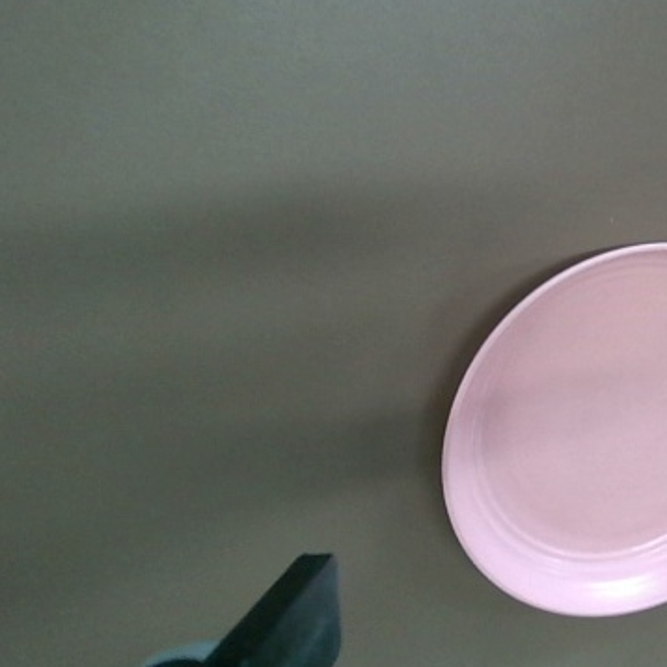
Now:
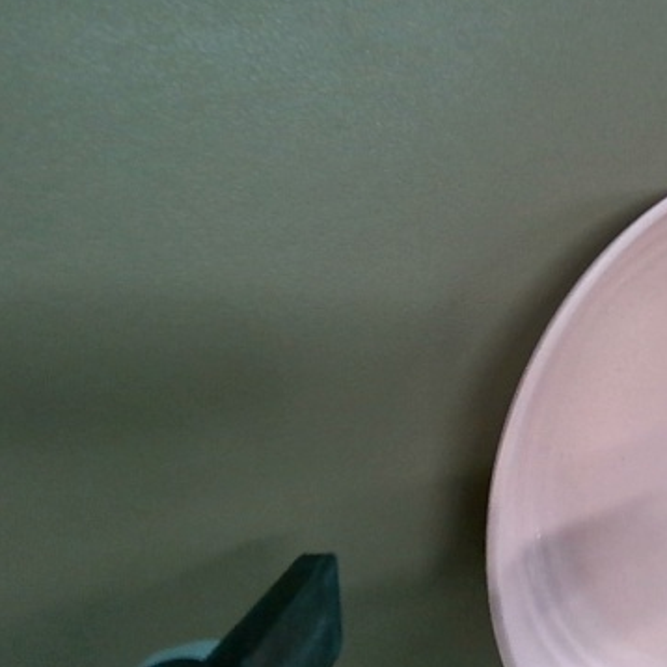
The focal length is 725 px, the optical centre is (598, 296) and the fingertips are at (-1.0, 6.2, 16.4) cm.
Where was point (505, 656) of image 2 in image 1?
[454, 522]
